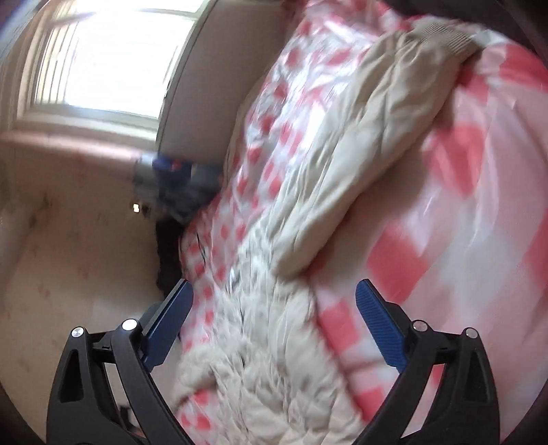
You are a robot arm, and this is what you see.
What depth would a depth sensor at the camera report for the spot at pixel <115, 177>? about 892 mm
Okay, the spot at pixel <162, 181> versus the spot at pixel <398, 109>: which one's closer to the camera? the spot at pixel <398, 109>
Would the spot at pixel <295, 239> be more than 530 mm from the camera in this shot? Return a boolean. false
Distance of the spot at pixel <233, 330> from camera < 220 mm? Return a boolean. false
How far is it from the spot at pixel <295, 239> over to the spot at pixel <162, 181>? about 949 mm
